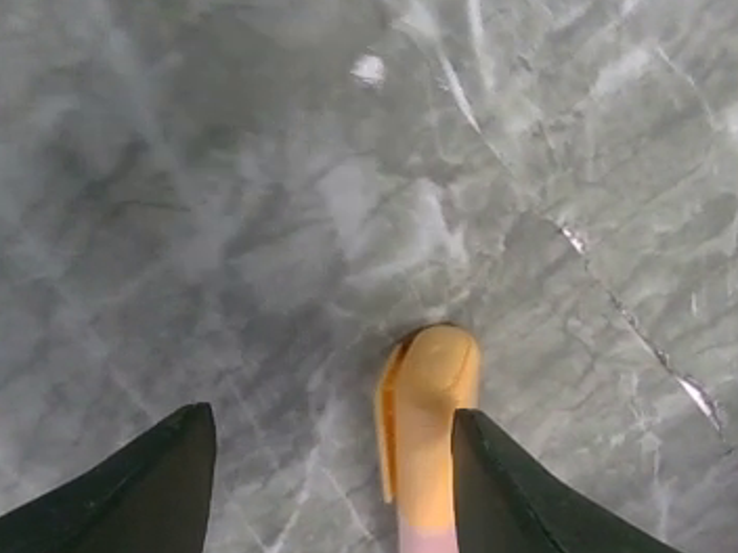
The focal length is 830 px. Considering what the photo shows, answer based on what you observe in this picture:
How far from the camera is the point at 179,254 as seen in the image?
0.15m

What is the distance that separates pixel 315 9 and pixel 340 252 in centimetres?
4.6

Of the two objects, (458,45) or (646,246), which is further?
(646,246)

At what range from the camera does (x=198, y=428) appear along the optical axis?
132 mm

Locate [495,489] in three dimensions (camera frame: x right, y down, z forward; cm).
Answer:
(1.6, 2.6, 10.0)

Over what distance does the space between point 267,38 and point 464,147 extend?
0.04 meters

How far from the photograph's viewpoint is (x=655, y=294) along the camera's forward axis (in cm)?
17.6

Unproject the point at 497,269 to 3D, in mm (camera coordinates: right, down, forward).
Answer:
(25, -1, 164)

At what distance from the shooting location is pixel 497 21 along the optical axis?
0.13 meters

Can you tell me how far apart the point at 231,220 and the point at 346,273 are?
0.082 ft

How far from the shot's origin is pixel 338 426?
0.606 ft

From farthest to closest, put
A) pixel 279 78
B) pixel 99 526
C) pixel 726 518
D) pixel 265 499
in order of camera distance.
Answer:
1. pixel 726 518
2. pixel 265 499
3. pixel 279 78
4. pixel 99 526

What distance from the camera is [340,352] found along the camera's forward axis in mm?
171

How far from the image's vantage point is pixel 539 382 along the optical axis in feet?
0.61

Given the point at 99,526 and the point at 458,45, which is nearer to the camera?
the point at 99,526

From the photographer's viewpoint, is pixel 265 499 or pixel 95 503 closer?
pixel 95 503

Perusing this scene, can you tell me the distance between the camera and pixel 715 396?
7.91 inches

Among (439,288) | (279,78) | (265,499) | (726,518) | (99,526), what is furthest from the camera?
(726,518)

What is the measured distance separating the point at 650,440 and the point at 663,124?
0.09 m

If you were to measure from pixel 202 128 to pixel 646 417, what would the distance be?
0.13 meters

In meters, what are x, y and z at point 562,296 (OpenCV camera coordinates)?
(0.040, 0.004, 0.171)

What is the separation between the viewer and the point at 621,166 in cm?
15.3
